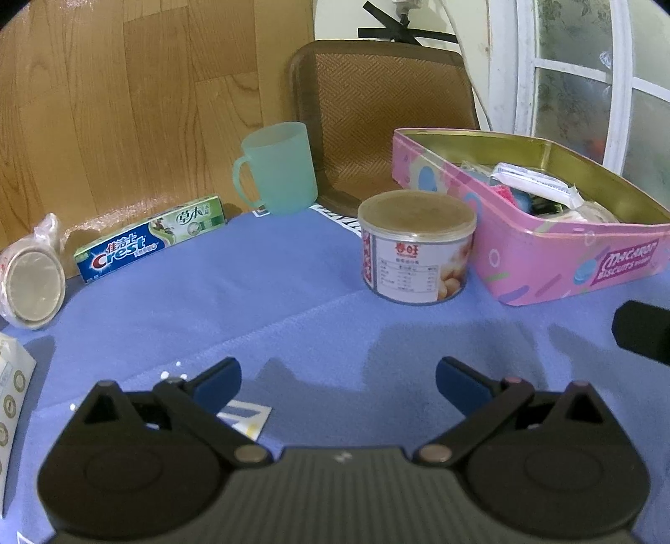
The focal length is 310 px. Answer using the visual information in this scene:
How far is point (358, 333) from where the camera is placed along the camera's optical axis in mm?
194

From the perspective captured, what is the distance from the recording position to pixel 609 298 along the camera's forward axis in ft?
0.651

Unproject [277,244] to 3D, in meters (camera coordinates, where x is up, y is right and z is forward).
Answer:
(0.041, -0.065, 0.299)

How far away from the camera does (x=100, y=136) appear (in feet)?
0.903

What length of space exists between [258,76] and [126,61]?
18.9 centimetres

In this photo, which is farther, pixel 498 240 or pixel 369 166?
pixel 369 166

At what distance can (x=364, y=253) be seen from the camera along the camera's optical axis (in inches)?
8.47

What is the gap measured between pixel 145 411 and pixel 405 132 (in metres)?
0.438

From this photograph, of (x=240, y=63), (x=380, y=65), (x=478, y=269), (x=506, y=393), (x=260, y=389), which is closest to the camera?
(x=506, y=393)

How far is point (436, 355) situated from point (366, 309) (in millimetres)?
59

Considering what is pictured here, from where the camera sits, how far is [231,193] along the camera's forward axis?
36.2cm

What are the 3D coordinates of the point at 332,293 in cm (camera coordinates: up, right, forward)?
(-0.5, -0.8, 22.8)

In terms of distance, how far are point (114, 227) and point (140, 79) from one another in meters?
0.205

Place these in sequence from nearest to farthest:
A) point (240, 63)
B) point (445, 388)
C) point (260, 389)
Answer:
point (445, 388), point (260, 389), point (240, 63)

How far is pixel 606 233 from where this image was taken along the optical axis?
167 mm

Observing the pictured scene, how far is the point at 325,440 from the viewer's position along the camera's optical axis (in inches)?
5.37

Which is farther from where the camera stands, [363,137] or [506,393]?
[363,137]

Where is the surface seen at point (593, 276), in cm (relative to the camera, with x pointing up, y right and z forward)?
(0.7, 20.6, 19.5)

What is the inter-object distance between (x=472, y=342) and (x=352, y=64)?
1.343 feet

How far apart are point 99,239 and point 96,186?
0.305ft

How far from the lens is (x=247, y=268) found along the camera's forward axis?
0.265 m

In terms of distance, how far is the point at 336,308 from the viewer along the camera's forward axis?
21.5 centimetres

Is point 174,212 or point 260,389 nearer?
point 260,389
